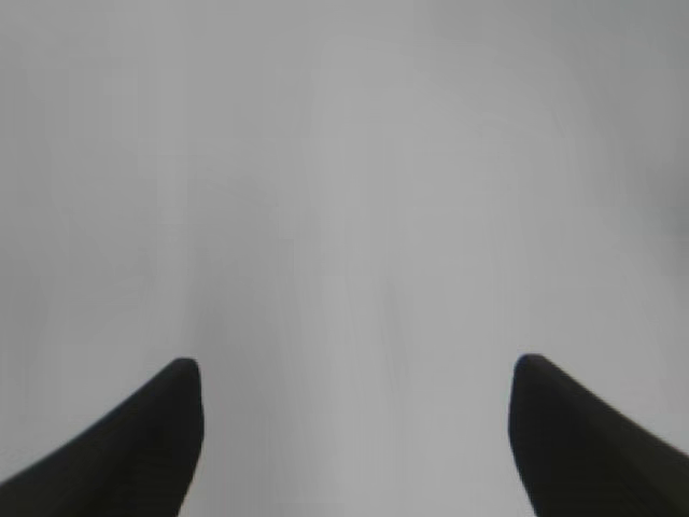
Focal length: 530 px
(1) What is the distance between the camera and the spot at pixel (638, 446)? Round it.
Solution: Close to 8 centimetres.
(2) I want to know how far the spot at pixel (470, 485) is from the camera. Round it.
Solution: The spot at pixel (470, 485) sits about 30 centimetres away.
(3) How far is it from the spot at pixel (638, 446) over to the spot at pixel (451, 36)? Round it.
Solution: ~31 centimetres
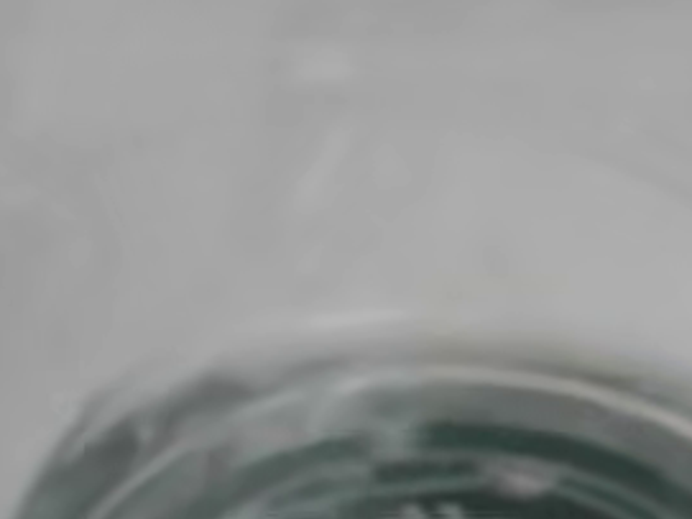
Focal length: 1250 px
(4) What is the distance between the camera and the spot at pixel (603, 246)? Round it.
Solution: Close to 30 centimetres.
(5) I want to know how far the spot at pixel (157, 361) is from the camera. Round it.
Solution: The spot at pixel (157, 361) sits about 26 centimetres away.
(6) How far is it from the spot at pixel (328, 259) over to the spot at pixel (256, 123)? Round it.
Solution: ~7 centimetres
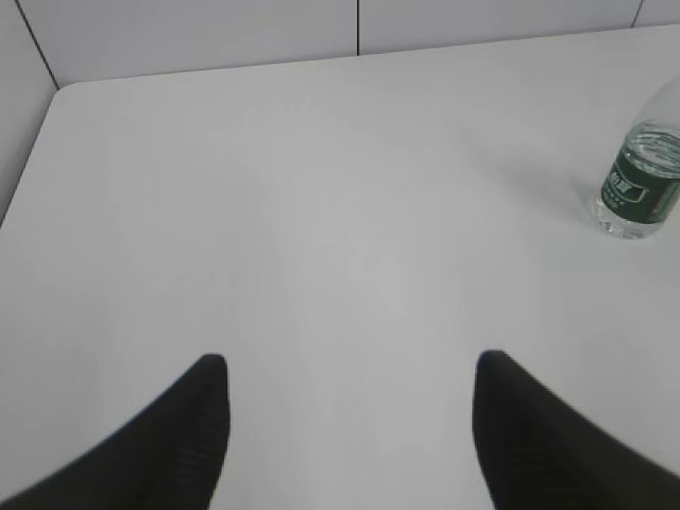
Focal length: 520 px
(7) What is the distance between the camera and the spot at pixel (288, 308)? Round it.
Solution: Close to 44 centimetres.
(8) I want to know how far the spot at pixel (458, 421) is from the camera. Round it.
Solution: The spot at pixel (458, 421) sits about 37 centimetres away.
(9) How far is it from the spot at pixel (196, 326) over to the spot at pixel (458, 421)? Round it.
Solution: ~22 centimetres
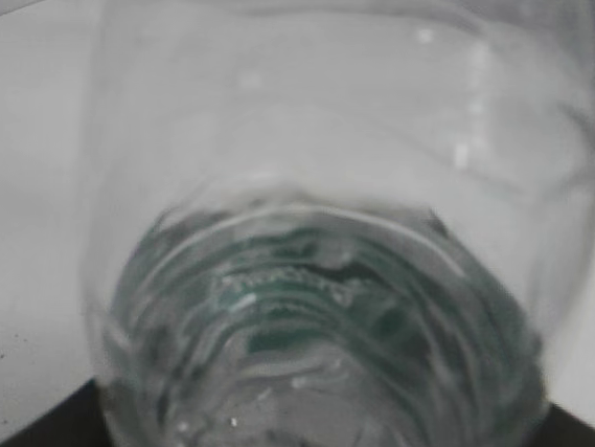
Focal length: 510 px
(10) What is the distance between the camera and the spot at pixel (42, 280)? Round it.
Solution: Close to 21 centimetres.
(11) I want to know how far the spot at pixel (299, 74) is from the camera. Round it.
Solution: The spot at pixel (299, 74) sits about 39 centimetres away.
(12) How far is it from the spot at pixel (519, 241) over to the spot at pixel (174, 70)? Round it.
Solution: ~27 centimetres
